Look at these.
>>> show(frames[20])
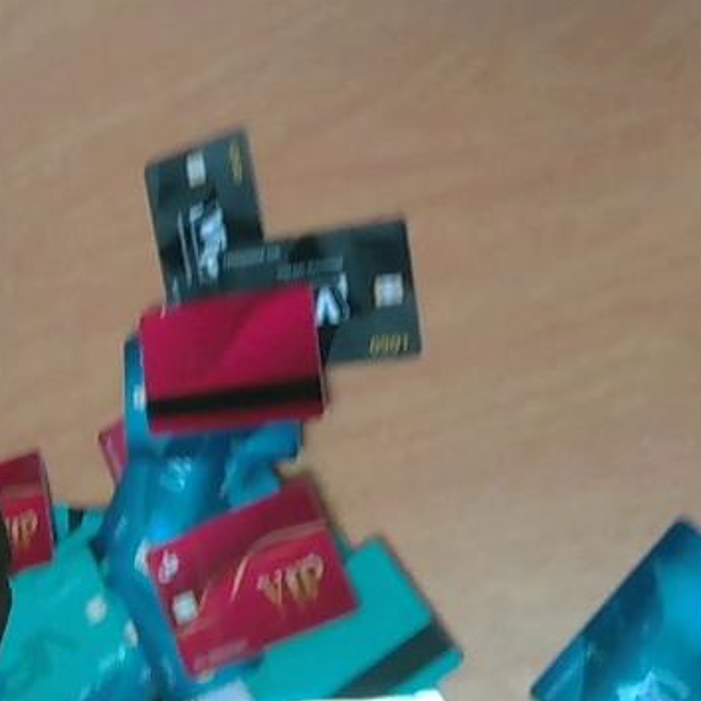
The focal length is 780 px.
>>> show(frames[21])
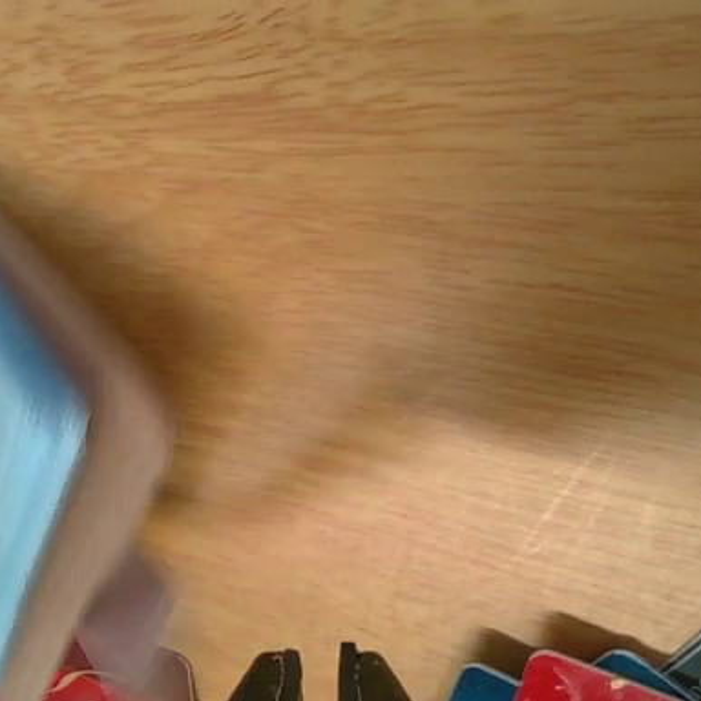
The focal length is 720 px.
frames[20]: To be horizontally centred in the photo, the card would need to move right.
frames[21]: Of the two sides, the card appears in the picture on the right.
